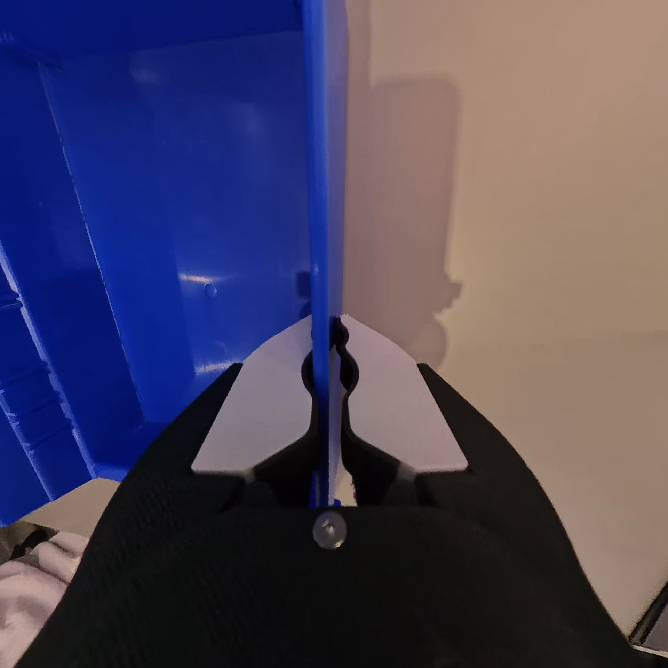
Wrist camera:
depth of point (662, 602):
0.223 m.
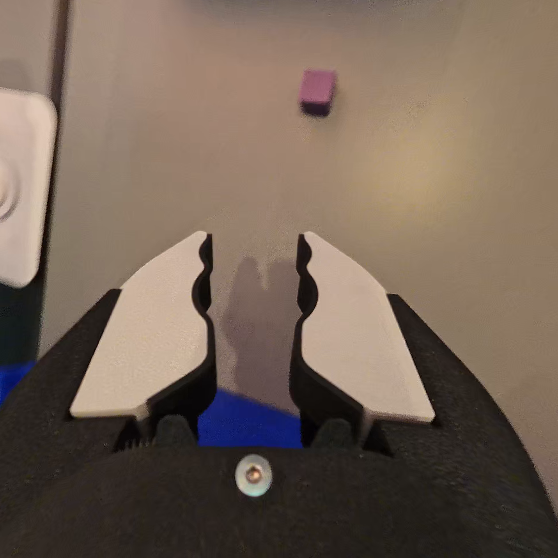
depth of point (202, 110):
0.286 m.
